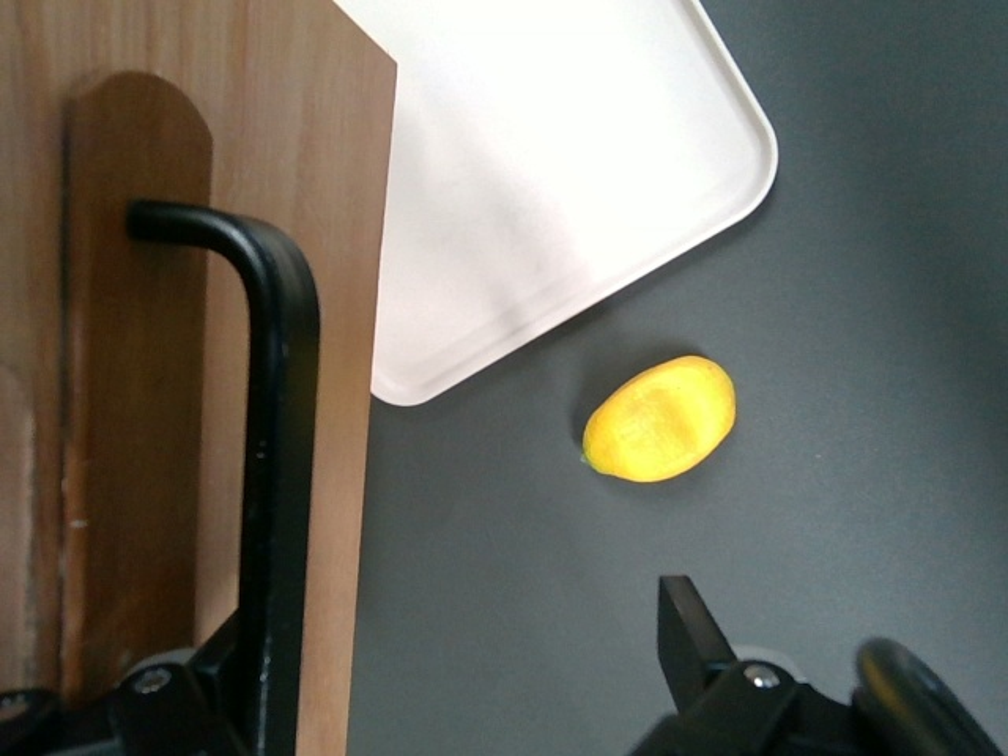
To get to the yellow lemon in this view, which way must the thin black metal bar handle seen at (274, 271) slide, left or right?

Right

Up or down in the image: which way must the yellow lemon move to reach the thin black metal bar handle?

Up

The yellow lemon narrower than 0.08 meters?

Yep

